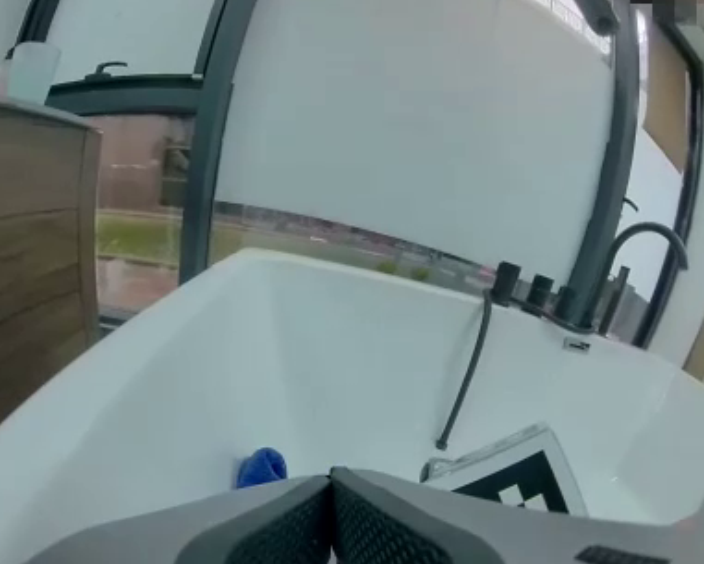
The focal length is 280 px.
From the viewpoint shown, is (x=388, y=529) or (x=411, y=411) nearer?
(x=388, y=529)

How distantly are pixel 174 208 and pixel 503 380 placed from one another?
1033mm

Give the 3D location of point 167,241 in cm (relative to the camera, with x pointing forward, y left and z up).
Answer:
(84.2, 61.6, 16.0)

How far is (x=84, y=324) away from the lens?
0.391 meters

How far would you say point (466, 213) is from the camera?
0.966 meters

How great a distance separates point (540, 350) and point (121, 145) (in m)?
1.323

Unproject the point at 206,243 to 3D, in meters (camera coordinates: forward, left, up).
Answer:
(0.829, 0.458, 0.137)

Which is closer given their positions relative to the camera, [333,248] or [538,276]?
[538,276]

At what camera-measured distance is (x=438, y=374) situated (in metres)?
0.464

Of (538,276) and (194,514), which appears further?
(538,276)

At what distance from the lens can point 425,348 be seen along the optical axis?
455 millimetres

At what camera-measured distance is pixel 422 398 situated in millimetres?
459

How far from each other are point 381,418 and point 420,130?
0.862 metres

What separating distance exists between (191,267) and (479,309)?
0.799m

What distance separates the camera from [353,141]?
857mm

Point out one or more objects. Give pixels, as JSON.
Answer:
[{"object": "black tap", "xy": [655, 228]}]

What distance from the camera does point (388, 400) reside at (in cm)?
44.6

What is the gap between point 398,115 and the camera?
85.5cm
